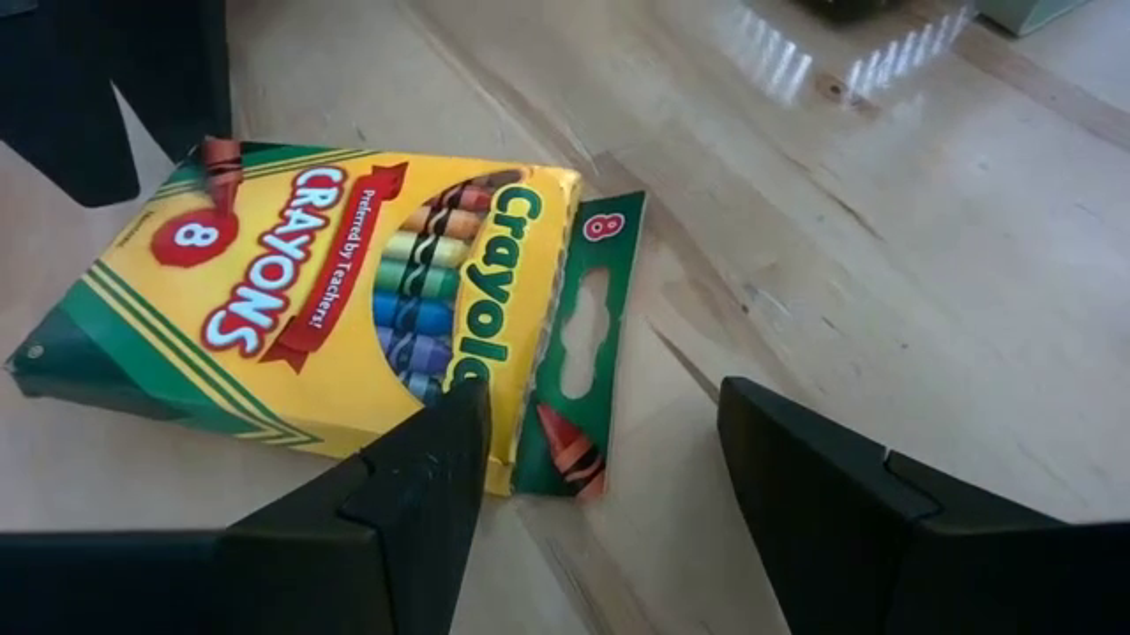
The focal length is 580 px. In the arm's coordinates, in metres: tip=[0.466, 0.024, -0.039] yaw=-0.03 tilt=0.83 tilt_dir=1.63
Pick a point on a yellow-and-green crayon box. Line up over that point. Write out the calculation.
Yellow-and-green crayon box: pixel (323, 279)
Spot straight below the gripper: (618, 418)
Gap right in the image ~ -0.060 m
Gap up in the image ~ 0.026 m
Image right, in the arm's axes = (cos(yaw), sin(yaw)) = (cos(-0.03), sin(-0.03)) = (1.000, -0.030)
Image up, in the arm's axes = (-sin(yaw), cos(yaw)) = (0.030, 1.000)
Move = gap right * image right + gap up * image up = -0.060 * (1.000, -0.030) + 0.026 * (0.030, 1.000) = (-0.059, 0.028) m
Target = tip + move = (0.466, 0.024) + (-0.059, 0.028) = (0.407, 0.052) m
Distance to move = sqrt((-0.059)**2 + 0.028**2) = 0.065 m
Lined up already (within 0.02 m)? 0.065 >= 0.02, so no
